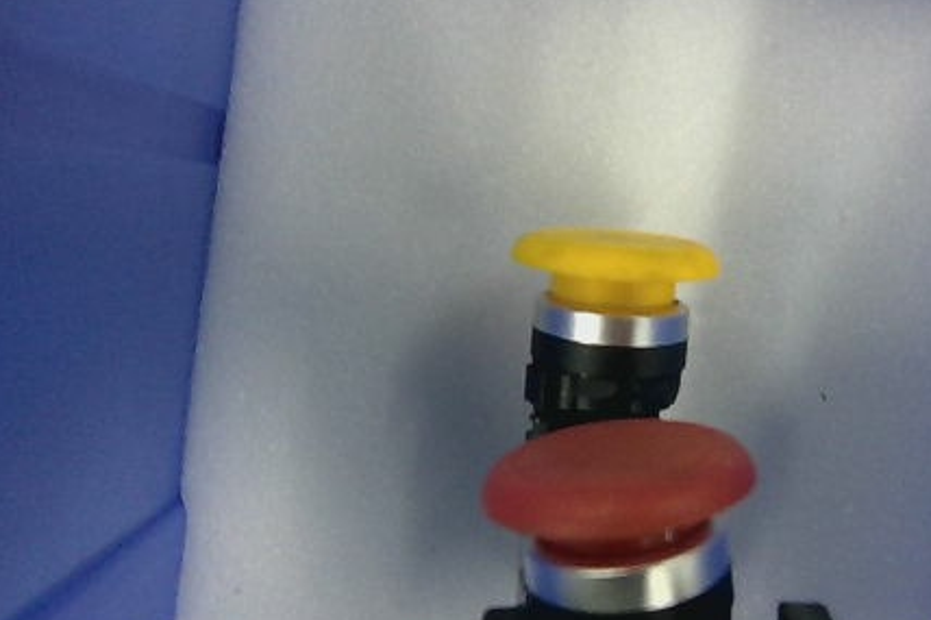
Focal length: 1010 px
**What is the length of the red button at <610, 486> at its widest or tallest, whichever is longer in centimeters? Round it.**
About 4 cm, I think.

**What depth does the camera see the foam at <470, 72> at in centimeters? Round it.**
Estimated at 21 cm.

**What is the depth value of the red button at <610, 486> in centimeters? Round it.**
Maybe 15 cm.

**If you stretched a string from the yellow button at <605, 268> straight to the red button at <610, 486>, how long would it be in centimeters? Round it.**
My estimate is 4 cm.

